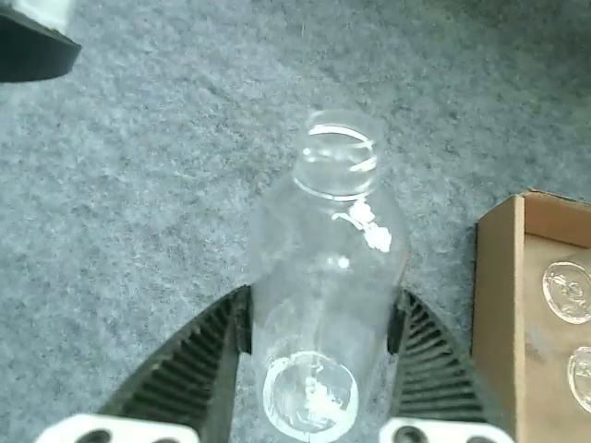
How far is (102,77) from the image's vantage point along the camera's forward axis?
0.25 m

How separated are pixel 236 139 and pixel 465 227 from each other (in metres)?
0.15

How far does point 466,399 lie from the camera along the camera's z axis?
0.274 feet

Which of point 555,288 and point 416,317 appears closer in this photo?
point 416,317

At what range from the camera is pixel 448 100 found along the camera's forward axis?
0.932 ft

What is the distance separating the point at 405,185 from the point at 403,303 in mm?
148

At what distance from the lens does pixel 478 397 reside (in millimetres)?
84

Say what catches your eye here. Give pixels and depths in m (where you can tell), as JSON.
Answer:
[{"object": "box wall", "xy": [504, 269], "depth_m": 0.213}, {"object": "clear bottle", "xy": [325, 249]}]

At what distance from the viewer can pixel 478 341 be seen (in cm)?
22.3

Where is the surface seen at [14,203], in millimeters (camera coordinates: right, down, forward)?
(-153, -10, 219)

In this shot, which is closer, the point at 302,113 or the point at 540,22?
the point at 302,113

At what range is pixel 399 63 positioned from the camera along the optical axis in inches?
11.35

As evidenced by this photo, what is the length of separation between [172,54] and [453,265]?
0.22 metres

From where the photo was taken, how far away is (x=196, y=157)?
0.24 m

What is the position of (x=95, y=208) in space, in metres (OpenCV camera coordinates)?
(-0.113, -0.007, 0.225)

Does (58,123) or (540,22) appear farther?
(540,22)

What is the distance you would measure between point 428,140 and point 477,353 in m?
0.13

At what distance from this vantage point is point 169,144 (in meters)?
0.24
